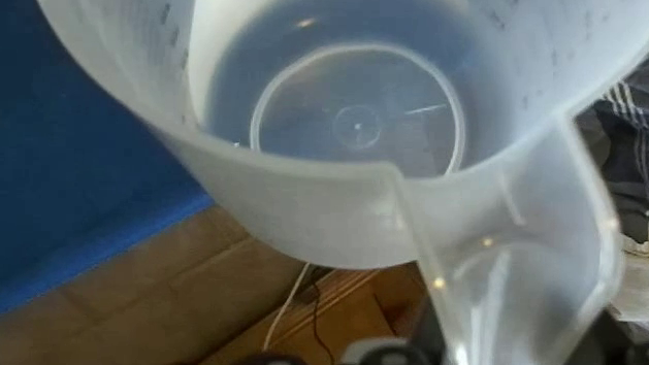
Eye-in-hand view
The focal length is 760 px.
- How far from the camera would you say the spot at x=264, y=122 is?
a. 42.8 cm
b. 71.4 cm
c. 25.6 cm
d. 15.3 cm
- c. 25.6 cm
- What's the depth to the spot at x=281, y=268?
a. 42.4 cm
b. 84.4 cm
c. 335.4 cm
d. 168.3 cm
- d. 168.3 cm
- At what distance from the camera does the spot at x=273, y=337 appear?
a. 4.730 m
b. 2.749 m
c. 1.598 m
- c. 1.598 m
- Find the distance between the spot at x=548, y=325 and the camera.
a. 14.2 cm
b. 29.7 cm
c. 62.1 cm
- a. 14.2 cm
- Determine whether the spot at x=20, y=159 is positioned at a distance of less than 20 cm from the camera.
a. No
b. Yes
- a. No
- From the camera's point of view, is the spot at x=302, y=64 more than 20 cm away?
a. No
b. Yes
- b. Yes
